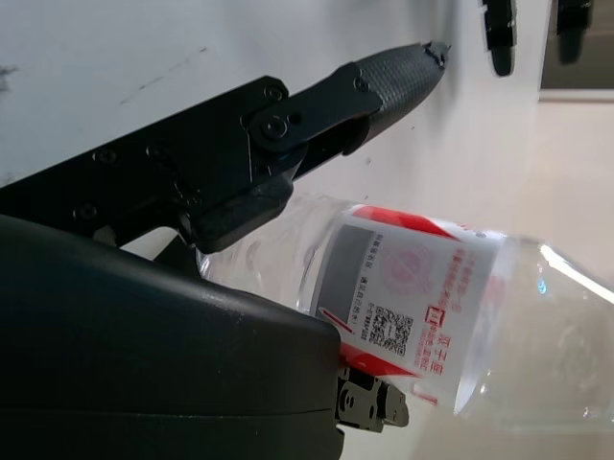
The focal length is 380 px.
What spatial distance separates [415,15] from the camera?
0.26 metres

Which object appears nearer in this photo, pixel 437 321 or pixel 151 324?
pixel 151 324

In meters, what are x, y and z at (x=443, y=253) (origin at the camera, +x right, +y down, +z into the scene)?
(0.042, 0.007, 0.123)

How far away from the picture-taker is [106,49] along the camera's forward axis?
112mm

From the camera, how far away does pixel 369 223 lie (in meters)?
0.14

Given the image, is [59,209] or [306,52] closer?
[59,209]

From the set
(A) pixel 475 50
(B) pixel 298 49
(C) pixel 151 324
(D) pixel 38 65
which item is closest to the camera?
(C) pixel 151 324

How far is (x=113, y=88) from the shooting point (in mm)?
116

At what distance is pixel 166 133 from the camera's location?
2.79 inches

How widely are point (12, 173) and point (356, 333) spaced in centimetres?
11.2

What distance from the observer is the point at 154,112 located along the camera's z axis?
12.8 cm

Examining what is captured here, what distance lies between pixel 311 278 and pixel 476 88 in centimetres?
36.2

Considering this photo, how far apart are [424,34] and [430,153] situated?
10.5cm

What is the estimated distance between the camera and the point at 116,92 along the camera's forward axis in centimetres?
11.7

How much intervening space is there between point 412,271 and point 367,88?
0.06 m

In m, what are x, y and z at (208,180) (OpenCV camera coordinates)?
(-0.020, -0.010, 0.072)

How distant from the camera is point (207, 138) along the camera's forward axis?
0.07 m

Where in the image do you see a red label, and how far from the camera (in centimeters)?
[413, 298], 12.2 centimeters
